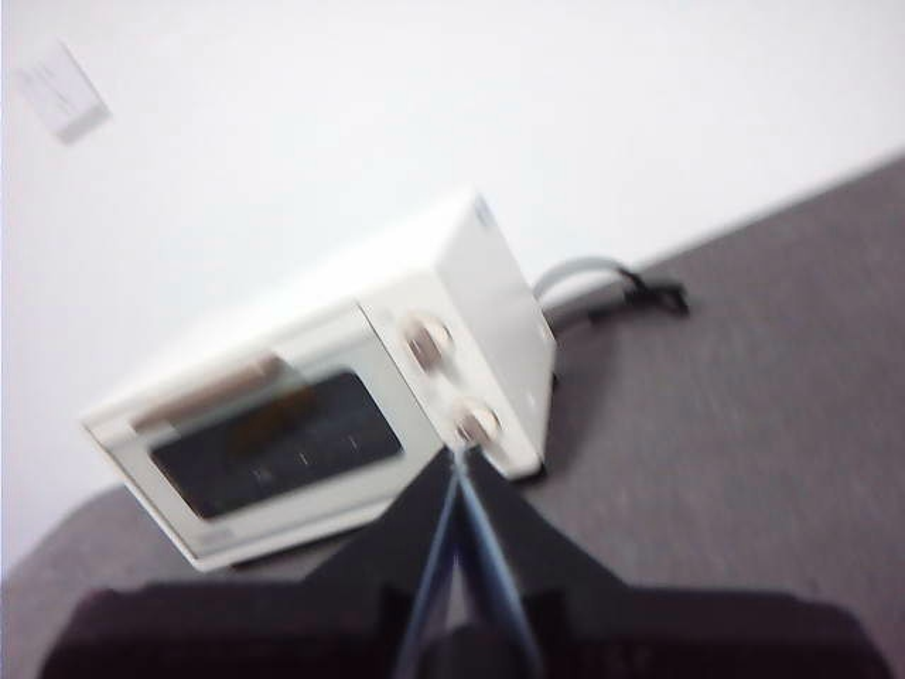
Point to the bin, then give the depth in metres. bin not found
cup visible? no
